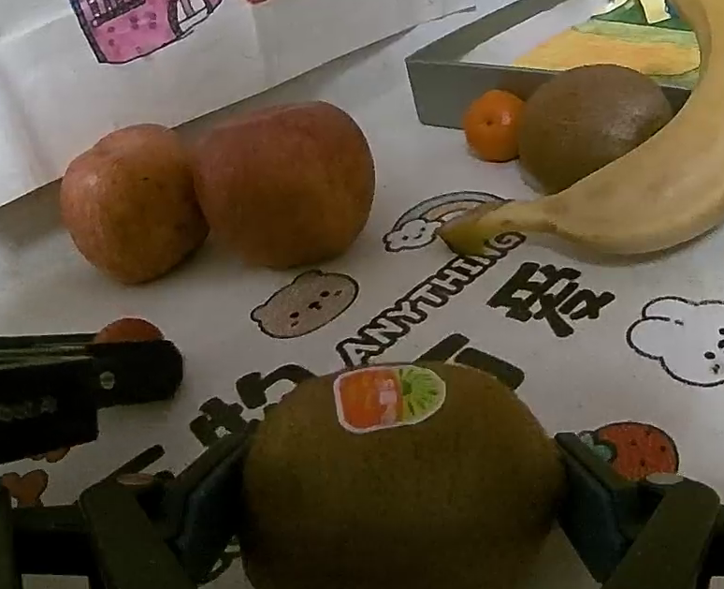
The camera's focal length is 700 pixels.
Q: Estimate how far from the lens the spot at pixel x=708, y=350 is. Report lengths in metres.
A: 0.18 metres.
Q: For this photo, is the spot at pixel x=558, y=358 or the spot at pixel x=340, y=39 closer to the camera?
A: The spot at pixel x=558, y=358.
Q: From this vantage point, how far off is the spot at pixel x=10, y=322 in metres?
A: 0.28 metres.
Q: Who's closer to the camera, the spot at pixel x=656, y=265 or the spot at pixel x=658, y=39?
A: The spot at pixel x=656, y=265.
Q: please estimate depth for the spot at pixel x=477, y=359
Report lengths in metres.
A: 0.20 metres.
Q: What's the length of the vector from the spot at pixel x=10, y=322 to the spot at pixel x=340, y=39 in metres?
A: 0.23 metres.
